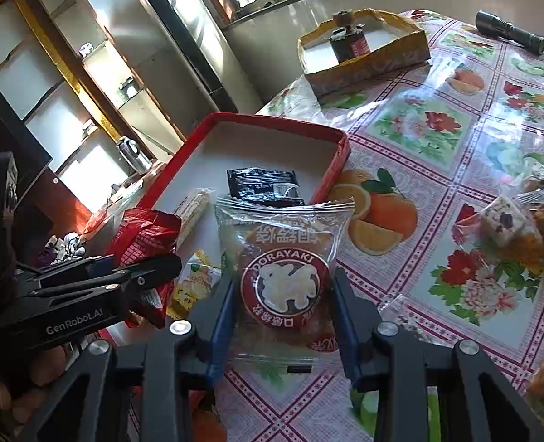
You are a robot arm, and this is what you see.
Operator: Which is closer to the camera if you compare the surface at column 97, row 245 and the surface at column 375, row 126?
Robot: the surface at column 375, row 126
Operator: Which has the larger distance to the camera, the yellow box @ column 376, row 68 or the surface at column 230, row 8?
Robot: the surface at column 230, row 8
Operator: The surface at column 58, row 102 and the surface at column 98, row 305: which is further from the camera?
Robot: the surface at column 58, row 102
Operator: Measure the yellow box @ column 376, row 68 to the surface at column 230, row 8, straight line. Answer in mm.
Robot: ~1919 millimetres
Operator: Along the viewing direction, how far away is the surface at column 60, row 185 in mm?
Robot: ~1578 millimetres
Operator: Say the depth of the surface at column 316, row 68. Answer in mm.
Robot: ~432 millimetres
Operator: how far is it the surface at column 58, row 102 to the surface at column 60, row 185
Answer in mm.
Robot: ~596 millimetres
